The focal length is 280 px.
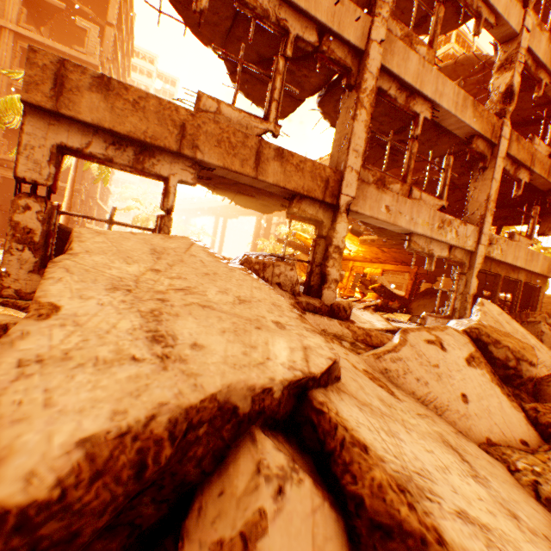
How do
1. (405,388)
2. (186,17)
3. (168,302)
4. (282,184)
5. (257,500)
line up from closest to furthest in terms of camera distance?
(257,500)
(168,302)
(405,388)
(282,184)
(186,17)

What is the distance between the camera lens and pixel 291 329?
2.42 meters

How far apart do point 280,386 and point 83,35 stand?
4255 cm

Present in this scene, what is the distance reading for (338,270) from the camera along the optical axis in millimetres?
5582

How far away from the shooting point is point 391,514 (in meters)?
1.39

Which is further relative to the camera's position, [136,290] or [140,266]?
[140,266]

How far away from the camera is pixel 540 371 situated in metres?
5.12

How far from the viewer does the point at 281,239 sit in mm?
22188

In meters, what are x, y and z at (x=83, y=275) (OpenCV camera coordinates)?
(-1.45, 0.00, 2.07)

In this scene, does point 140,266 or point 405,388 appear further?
point 405,388

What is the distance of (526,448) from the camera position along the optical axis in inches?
128

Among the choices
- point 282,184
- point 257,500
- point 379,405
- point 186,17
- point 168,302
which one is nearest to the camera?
point 257,500

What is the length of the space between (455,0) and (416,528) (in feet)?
34.8

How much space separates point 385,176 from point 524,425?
4930mm

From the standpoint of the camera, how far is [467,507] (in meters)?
1.73

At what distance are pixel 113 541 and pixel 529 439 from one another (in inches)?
176

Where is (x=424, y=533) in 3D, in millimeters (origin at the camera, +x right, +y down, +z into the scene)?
(698, 1212, 1295)

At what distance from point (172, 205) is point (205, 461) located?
364 centimetres

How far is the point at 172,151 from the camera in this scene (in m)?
4.07

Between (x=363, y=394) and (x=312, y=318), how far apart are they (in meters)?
2.34

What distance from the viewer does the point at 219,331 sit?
1.99 m

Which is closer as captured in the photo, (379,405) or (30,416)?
(30,416)

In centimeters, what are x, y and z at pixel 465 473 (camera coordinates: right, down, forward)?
(151, 158, 219)
